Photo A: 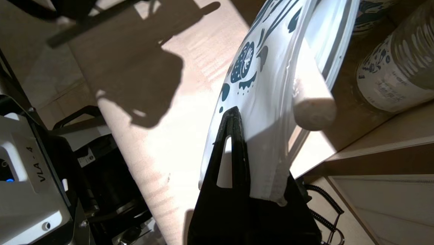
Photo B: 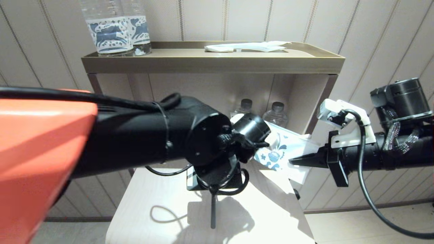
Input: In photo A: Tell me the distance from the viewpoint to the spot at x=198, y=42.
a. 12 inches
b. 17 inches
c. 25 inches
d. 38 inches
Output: a.
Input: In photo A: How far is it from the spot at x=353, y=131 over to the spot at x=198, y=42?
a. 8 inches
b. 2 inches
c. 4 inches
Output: a.
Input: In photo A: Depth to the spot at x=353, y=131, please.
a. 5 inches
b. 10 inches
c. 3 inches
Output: b.
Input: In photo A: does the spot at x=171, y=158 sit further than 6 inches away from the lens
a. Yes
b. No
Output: a.
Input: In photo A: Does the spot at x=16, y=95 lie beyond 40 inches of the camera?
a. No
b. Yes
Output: a.
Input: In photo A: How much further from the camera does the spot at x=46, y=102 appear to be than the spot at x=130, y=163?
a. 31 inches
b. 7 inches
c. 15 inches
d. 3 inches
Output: a.
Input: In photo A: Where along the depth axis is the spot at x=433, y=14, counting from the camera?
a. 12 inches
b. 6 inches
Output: b.
